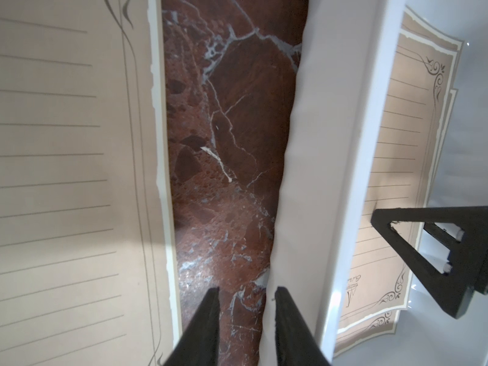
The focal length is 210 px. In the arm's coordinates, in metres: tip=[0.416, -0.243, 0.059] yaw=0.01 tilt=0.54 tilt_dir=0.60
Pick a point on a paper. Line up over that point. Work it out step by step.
Paper: pixel (66, 295)
Where the gripper would land: (217, 253)
Error right in the picture ≈ -0.078 m
Error up in the picture ≈ -0.003 m
Picture right, in the arm's axes = (cos(yaw), sin(yaw)) = (cos(0.01), sin(0.01)) = (1.000, 0.010)
Picture up, in the arm's axes = (-sin(yaw), cos(yaw)) = (-0.010, 1.000)
Move = error right × picture right + error up × picture up = -0.078 × (1.000, 0.010) + (-0.003) × (-0.010, 1.000) = (-0.078, -0.004) m
Target = tip + move = (0.416, -0.243) + (-0.078, -0.004) = (0.338, -0.247) m
Length of the move = √((-0.078)² + (-0.004)²) = 0.078 m
Lined up to begin with (within 0.02 m)? 0.078 ≥ 0.02, so no
